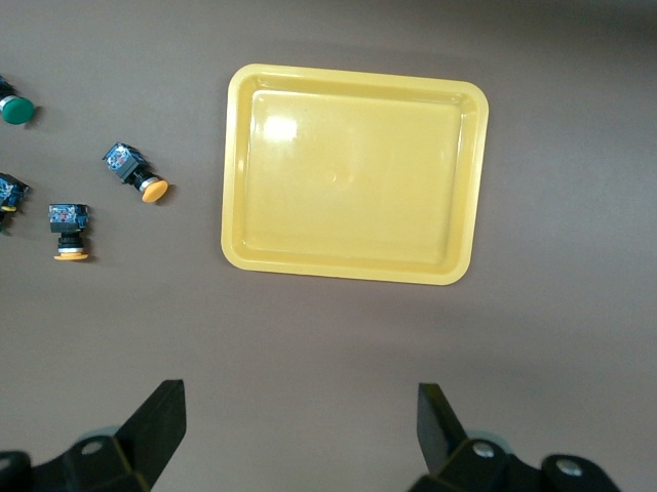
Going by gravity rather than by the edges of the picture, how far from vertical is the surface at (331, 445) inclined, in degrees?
Approx. 90 degrees.
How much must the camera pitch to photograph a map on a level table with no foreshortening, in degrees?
Approx. 7 degrees.
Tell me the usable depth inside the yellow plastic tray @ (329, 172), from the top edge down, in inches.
Approx. 0.9 inches.
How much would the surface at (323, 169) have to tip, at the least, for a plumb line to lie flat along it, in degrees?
Approx. 90 degrees.
